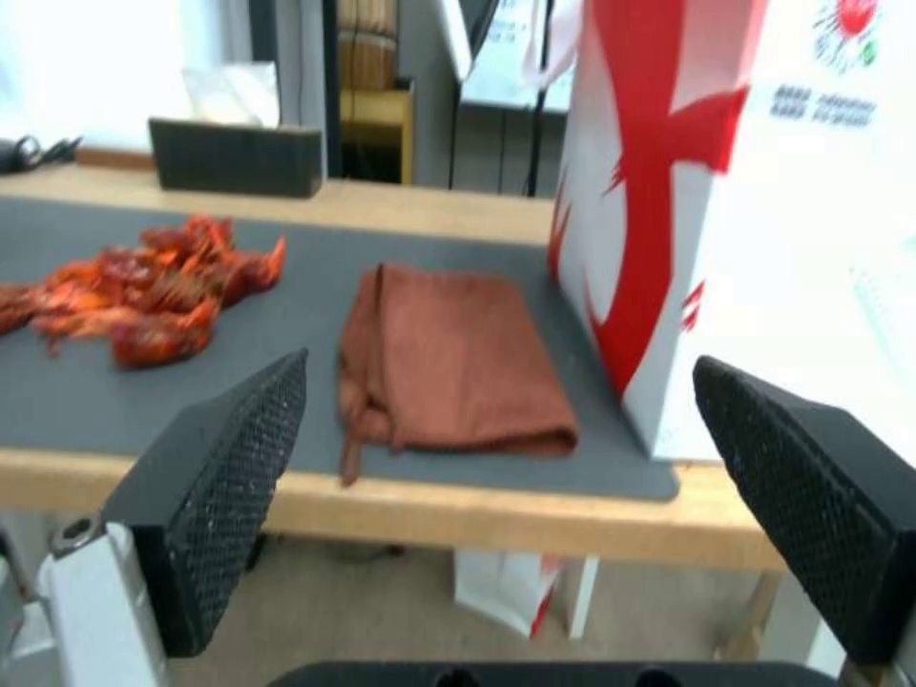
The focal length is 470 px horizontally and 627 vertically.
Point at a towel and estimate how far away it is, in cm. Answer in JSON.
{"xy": [454, 367], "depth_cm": 34.8}
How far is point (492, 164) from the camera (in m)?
2.716
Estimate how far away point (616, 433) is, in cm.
32.8
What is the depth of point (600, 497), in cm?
28.4
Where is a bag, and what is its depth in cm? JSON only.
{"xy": [744, 220], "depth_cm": 24.9}
